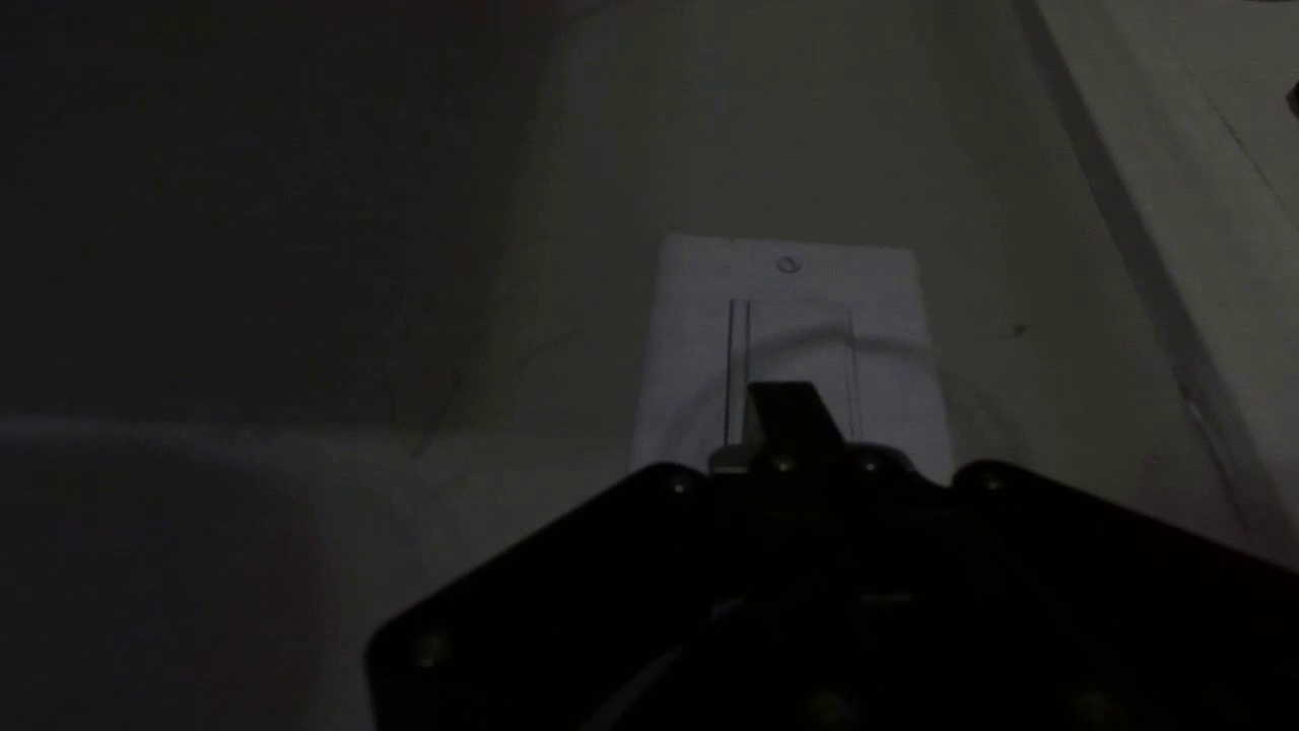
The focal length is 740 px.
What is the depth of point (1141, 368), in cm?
21.2
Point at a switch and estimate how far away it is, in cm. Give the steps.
Pixel: (700, 314)
Edge pixels: (646, 351), (936, 363)
Size in the image = √((936 − 646)² + (363 − 351)²) = 290 px
Actual size ≈ 8.2 cm
Distance from the camera = focal length × actual size / size in the image = 740 × 8.2 / 290 = 20.9 cm
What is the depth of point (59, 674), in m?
0.150
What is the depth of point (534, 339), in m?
0.211
